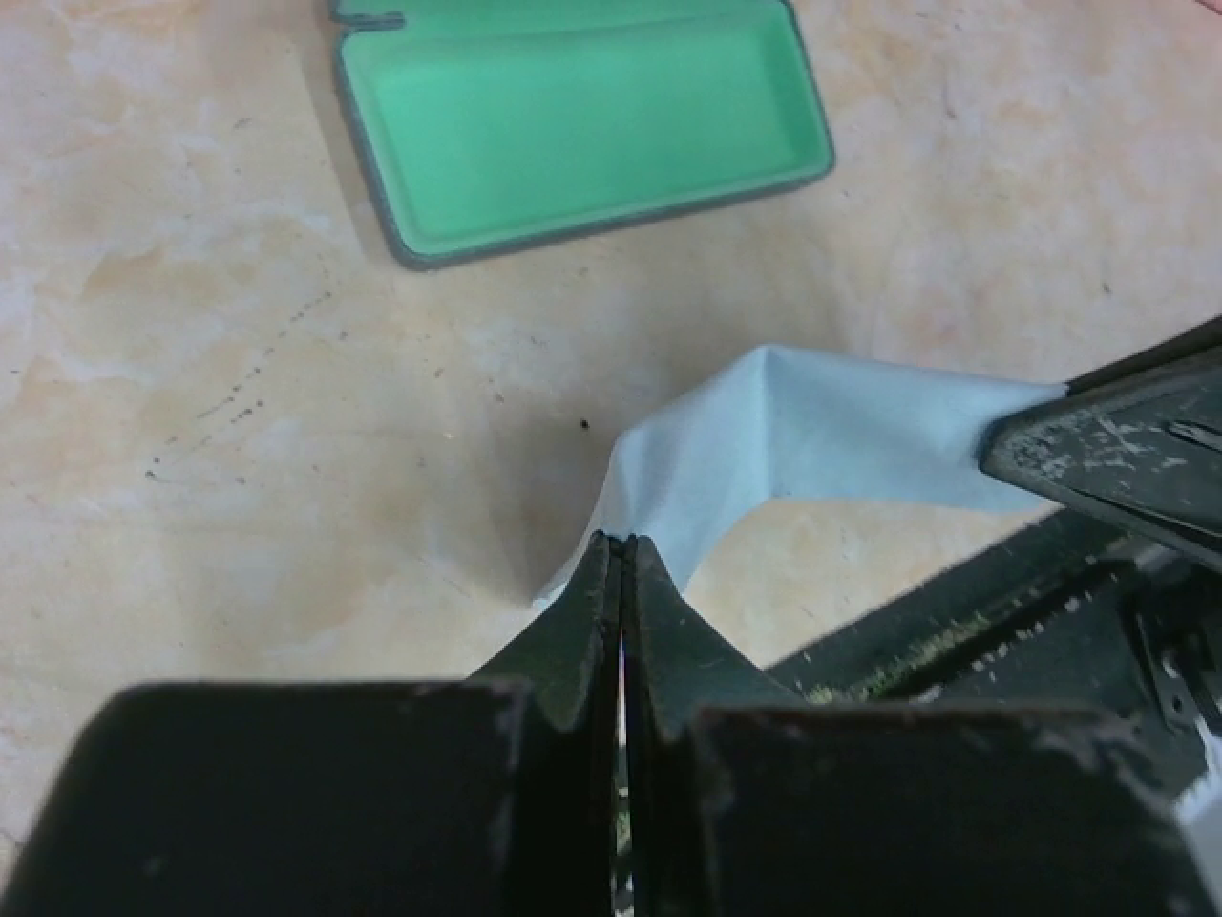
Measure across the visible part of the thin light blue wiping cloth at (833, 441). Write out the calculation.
True span ≈ 10.4 cm
Opposite edges: (601, 494), (1064, 389)
Apparent span = √((1064 - 601)² + (494 - 389)²) = 475 px
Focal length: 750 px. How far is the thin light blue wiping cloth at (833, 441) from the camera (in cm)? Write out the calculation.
Depth = focal length × true span / apparent span = 750 × 10.4 / 475 = 16.4 cm
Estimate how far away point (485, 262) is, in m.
0.23
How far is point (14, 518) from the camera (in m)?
0.18
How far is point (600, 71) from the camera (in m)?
0.25
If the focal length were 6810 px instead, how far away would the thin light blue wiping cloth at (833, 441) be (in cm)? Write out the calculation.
Depth = focal length × true span / apparent span = 6810 × 10.4 / 475 = 149.1 cm
